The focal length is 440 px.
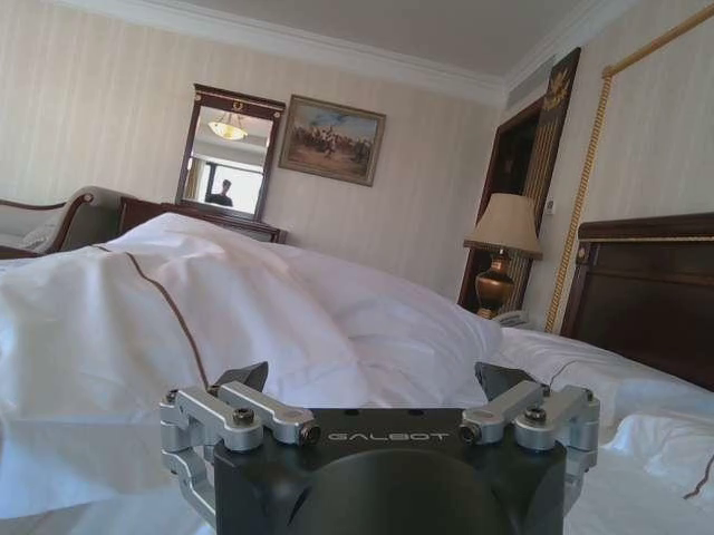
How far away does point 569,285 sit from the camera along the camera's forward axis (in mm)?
2120

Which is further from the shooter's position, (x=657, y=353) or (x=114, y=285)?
(x=657, y=353)

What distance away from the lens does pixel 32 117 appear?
353.5 centimetres

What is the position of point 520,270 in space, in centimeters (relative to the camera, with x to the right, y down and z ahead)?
(102.5, 0.2, 265.2)

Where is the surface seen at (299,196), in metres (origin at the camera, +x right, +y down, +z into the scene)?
(-0.438, -0.617, 3.684)

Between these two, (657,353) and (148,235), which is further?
(657,353)

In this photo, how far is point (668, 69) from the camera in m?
1.752

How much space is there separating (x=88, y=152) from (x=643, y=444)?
4.081 m

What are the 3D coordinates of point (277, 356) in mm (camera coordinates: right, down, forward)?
(-75, 87, 441)

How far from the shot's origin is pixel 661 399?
1107 mm

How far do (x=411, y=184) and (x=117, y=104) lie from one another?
2511mm

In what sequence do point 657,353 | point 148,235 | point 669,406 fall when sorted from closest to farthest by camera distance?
1. point 148,235
2. point 669,406
3. point 657,353

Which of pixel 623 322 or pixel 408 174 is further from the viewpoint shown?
pixel 408 174

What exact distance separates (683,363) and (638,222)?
556mm

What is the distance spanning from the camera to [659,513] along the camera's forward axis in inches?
25.35

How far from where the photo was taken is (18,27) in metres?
3.485

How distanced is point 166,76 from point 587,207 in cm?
329.6

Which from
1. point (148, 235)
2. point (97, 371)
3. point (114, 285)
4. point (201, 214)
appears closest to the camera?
point (97, 371)

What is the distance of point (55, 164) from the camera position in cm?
356.7

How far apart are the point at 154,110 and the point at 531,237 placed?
3.086 meters

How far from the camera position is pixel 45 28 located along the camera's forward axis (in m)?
3.495

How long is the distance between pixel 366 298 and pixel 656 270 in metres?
1.293

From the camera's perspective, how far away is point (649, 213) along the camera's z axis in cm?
168.7
